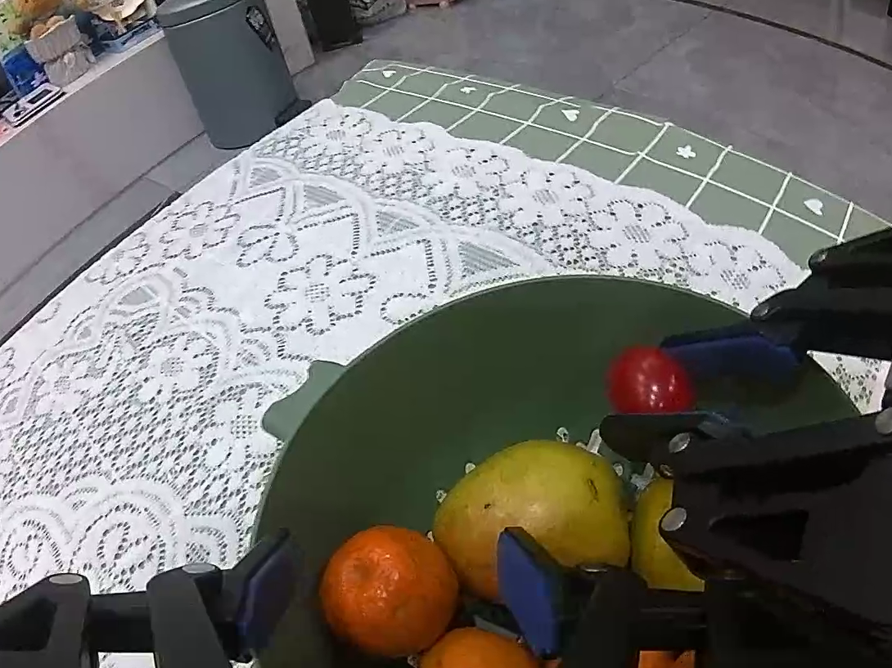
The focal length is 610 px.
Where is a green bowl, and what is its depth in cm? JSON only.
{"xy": [434, 383], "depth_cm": 22.1}
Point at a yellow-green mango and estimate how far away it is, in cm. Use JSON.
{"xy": [537, 505], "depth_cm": 18.6}
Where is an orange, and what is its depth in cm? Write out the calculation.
Pixel: (389, 591)
Edges: (330, 556), (449, 626)
Apparent size = √((449 − 330)² + (626 − 556)²) = 138 px
Physical size ≈ 4.4 cm
Depth = focal length × physical size ÷ apparent size = 610 × 4.4 ÷ 138 = 19.4 cm
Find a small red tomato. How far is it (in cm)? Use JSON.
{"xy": [651, 381], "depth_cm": 18.5}
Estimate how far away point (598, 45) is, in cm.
137.9
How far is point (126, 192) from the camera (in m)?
1.381
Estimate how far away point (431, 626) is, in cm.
18.3
